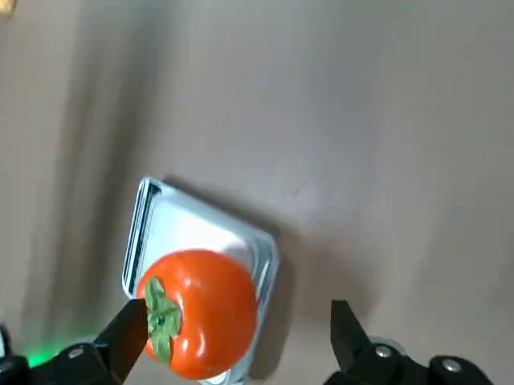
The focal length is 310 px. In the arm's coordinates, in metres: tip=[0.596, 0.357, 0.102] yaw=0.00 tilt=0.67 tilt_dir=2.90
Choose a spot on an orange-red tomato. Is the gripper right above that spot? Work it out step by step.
Orange-red tomato: at (211, 288)
Where the gripper would land: (329, 267)
Offset right in the image ≈ -0.040 m
Offset up in the image ≈ -0.004 m
Image right, in the arm's axes = (cos(yaw), sin(yaw)) = (cos(0.00), sin(0.00)) = (1.000, 0.000)
Image up, in the arm's axes = (-sin(yaw), cos(yaw)) = (0.000, 1.000)
Move = offset right × image right + offset up × image up = -0.040 × (1.000, 0.000) + (-0.004) × (0.000, 1.000) = (-0.040, -0.004) m
Target = tip + move = (0.596, 0.357) + (-0.040, -0.004) = (0.556, 0.353) m
Distance to move = √((-0.040)² + (-0.004)²) = 0.040 m
Lined up (within 0.02 m)? 0.040 ≥ 0.02, so no
